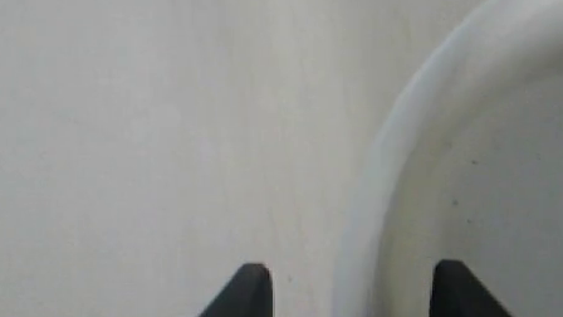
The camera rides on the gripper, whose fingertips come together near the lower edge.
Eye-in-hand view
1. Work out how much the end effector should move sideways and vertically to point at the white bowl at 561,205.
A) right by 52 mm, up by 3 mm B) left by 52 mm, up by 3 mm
A)
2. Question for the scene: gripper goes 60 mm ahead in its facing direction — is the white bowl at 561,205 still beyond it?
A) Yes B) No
B)
